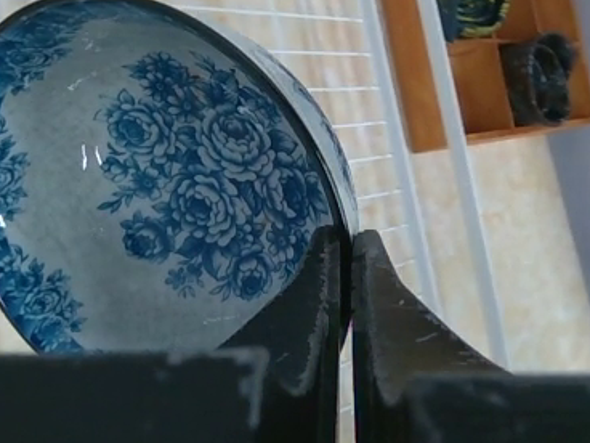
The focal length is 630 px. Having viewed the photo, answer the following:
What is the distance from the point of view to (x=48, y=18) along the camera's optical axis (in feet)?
0.505

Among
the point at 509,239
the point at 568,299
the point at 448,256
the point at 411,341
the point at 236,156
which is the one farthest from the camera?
the point at 568,299

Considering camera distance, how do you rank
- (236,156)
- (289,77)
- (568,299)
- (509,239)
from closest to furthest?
1. (289,77)
2. (236,156)
3. (509,239)
4. (568,299)

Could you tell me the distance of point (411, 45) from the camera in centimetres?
52.0

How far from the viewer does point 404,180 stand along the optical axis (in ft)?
1.714

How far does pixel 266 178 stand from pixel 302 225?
0.054ft

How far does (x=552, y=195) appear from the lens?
67.2 centimetres

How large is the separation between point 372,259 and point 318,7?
413 mm

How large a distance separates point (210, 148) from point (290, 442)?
0.461 ft

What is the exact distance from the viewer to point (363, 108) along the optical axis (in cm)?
51.2

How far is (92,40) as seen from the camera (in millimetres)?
164

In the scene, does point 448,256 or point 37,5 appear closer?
point 37,5

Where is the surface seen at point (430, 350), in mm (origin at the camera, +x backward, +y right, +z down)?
(-81, 17, 16)

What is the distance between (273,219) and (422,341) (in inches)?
3.92

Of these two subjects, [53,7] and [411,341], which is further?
[53,7]

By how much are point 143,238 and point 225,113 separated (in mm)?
50

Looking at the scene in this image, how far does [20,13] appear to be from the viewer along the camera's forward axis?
6.02 inches

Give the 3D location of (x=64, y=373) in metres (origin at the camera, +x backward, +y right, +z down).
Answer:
(-0.036, -0.013, 0.008)

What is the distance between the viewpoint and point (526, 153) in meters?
0.650

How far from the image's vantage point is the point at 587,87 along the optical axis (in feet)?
2.165

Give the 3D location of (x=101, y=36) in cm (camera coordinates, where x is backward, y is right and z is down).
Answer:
(-16.2, -5.0, -4.8)

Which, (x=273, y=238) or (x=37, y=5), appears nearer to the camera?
(x=37, y=5)

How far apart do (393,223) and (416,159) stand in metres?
0.066
